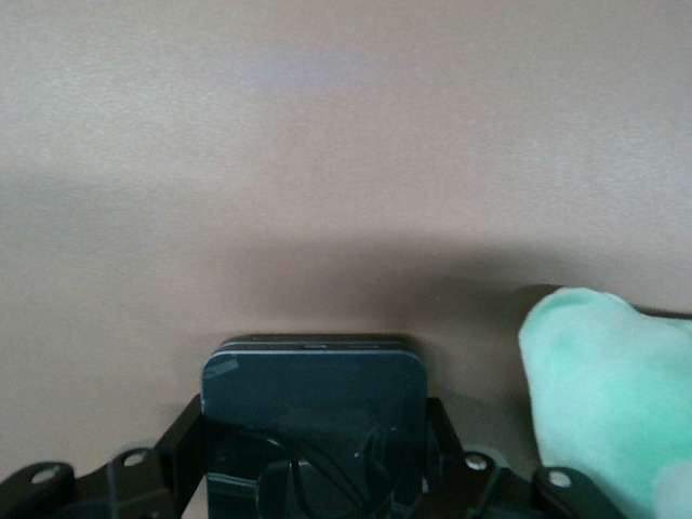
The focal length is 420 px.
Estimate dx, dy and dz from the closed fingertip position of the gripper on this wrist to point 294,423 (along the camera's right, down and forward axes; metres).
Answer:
(-0.007, -0.008, -0.030)

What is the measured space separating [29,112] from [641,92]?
20.4cm

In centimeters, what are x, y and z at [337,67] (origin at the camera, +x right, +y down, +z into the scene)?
(-0.4, -6.3, 13.6)

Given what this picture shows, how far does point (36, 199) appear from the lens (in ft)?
0.46

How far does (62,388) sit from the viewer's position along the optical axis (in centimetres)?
15.0

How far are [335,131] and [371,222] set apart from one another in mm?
33

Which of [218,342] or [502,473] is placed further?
[218,342]

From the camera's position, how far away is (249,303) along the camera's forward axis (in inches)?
5.81

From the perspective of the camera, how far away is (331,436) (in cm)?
13.4

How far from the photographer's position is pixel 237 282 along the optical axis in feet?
0.48

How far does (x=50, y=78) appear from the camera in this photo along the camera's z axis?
0.13 m

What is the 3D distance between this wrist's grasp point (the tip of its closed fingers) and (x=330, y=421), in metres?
0.03

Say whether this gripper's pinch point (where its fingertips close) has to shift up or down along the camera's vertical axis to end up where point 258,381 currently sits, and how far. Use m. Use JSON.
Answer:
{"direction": "up", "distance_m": 0.022}

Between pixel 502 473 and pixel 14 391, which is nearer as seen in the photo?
pixel 502 473

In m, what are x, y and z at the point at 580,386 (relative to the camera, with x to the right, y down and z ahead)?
(0.062, 0.034, 0.111)

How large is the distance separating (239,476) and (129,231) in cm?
8.9

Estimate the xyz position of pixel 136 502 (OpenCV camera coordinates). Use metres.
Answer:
(-0.046, 0.052, 0.090)

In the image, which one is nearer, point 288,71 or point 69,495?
point 69,495

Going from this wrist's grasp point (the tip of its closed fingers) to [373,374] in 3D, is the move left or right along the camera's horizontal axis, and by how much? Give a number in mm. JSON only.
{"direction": "right", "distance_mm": 19}

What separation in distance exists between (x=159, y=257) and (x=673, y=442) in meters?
0.15

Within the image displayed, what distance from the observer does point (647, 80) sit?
140mm

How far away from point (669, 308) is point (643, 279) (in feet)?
0.05

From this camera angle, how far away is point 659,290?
0.15 metres

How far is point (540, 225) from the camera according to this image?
0.480 ft

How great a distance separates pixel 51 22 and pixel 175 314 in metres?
0.10
